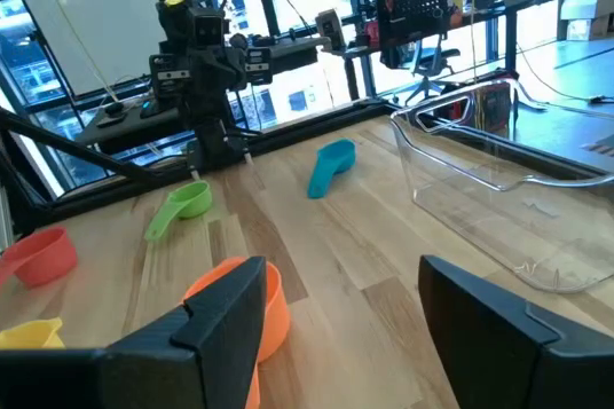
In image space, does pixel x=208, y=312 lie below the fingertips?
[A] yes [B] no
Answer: [A] yes
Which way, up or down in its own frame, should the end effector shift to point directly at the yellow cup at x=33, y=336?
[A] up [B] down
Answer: [B] down
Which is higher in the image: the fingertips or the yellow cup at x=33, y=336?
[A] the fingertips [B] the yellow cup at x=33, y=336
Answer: [A] the fingertips
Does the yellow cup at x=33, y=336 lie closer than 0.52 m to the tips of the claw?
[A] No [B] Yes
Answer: [B] Yes
